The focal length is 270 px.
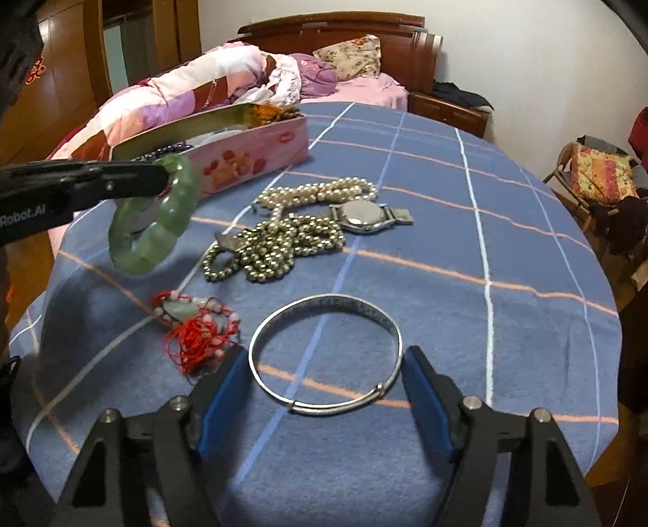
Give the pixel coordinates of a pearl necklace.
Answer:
(319,190)

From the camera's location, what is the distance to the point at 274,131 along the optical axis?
22.2 cm

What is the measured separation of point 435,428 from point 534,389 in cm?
8.0

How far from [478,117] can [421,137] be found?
4.664 ft

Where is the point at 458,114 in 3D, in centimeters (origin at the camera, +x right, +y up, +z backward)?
(83.2, 94.4, -130.8)

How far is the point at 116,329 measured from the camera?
0.12 meters

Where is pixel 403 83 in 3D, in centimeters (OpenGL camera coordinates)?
(54.0, 125.2, -145.6)

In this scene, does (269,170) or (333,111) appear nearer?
(269,170)

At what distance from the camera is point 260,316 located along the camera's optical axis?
135 mm

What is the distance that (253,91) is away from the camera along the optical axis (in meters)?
0.93

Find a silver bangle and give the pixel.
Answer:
(327, 359)

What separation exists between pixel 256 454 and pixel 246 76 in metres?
1.25

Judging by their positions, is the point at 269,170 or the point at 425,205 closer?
the point at 425,205

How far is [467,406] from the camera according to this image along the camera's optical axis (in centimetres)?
6.3

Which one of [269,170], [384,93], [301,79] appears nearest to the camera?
[269,170]

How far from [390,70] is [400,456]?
2025 millimetres

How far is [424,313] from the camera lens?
0.440 feet

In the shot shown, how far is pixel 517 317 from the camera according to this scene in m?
0.13

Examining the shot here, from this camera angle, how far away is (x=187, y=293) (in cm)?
14.5
